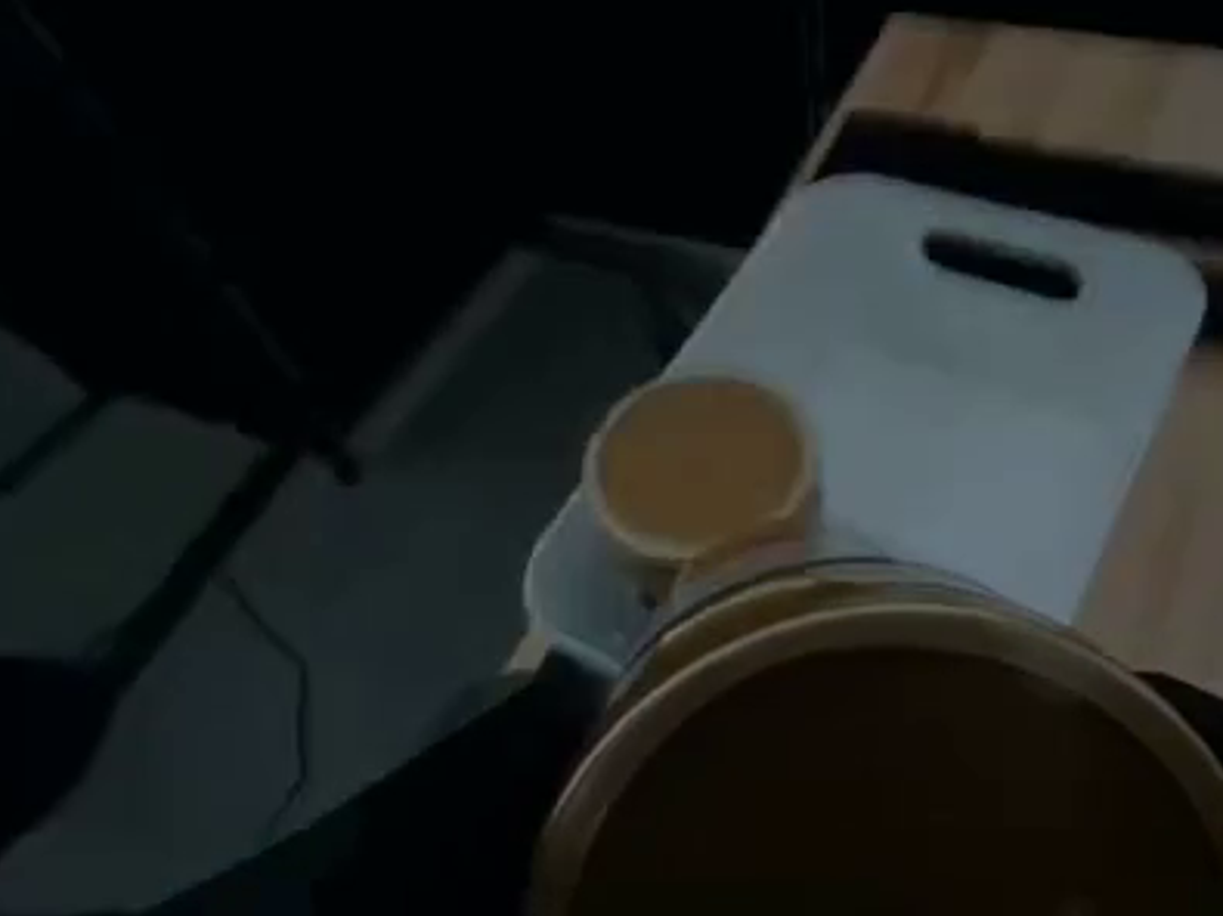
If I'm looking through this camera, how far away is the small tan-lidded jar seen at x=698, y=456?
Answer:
9.5 inches
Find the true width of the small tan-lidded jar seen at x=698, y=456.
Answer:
2.1 inches
